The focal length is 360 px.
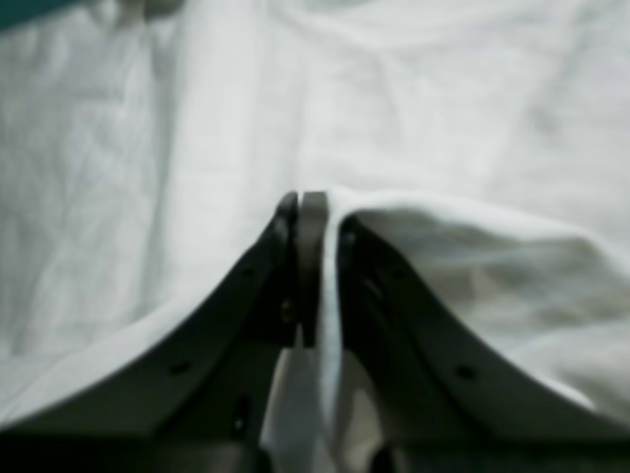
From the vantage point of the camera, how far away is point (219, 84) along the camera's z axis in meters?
0.202

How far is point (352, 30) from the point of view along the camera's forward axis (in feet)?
0.605

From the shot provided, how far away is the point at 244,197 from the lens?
0.170m

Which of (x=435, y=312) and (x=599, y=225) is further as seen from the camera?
(x=599, y=225)

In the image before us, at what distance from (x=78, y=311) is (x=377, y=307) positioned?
169 mm

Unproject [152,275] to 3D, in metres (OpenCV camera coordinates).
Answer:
(-0.076, 0.018, 0.171)

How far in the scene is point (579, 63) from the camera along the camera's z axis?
13.9 centimetres

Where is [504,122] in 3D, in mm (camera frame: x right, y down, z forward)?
(75, -45, 141)

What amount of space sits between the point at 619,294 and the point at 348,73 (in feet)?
0.462

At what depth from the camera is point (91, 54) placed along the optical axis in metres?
0.262

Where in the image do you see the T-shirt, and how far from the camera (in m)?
(495, 97), 0.146 m

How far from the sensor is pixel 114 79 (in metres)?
0.242

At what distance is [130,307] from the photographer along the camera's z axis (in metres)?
0.170

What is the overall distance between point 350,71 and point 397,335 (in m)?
0.146

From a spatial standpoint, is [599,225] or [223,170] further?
[223,170]

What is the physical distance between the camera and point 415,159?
0.148 m

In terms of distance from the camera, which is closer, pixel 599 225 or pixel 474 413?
pixel 474 413

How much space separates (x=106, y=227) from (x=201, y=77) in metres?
0.099
